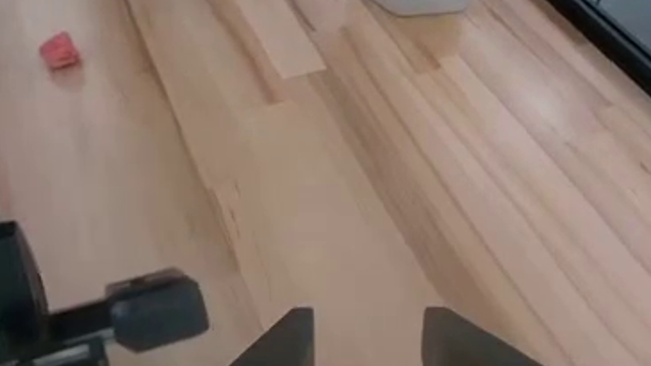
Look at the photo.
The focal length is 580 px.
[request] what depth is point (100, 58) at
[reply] It's 19.4 in away.
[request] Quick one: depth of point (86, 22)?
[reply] Around 20.5 in.
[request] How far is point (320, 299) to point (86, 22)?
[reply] That's roughly 13.4 in.
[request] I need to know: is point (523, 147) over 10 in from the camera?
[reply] yes
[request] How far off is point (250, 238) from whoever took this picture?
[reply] Estimated at 15.2 in.
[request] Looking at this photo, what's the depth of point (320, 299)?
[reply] I'd say 14.2 in.
